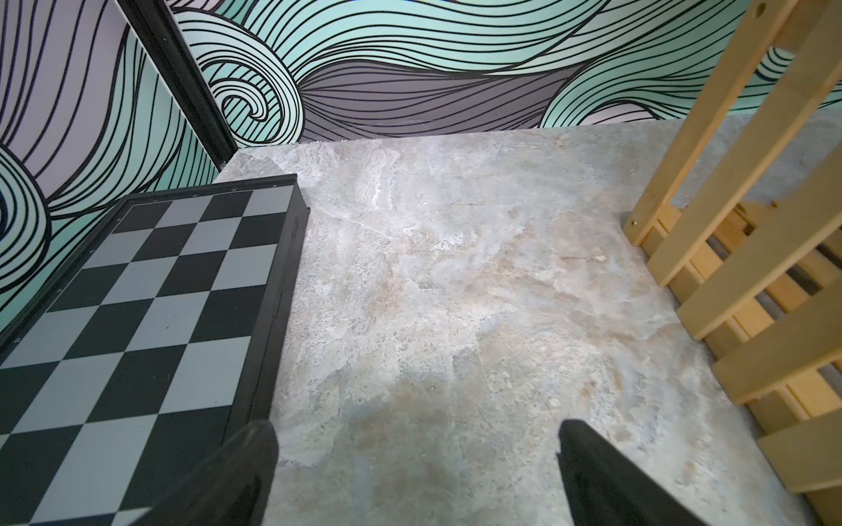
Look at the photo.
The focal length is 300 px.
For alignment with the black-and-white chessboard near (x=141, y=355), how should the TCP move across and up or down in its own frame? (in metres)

Left: 0.152m, down: 0.026m

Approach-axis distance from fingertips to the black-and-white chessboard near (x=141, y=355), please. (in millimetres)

Approx. 64mm

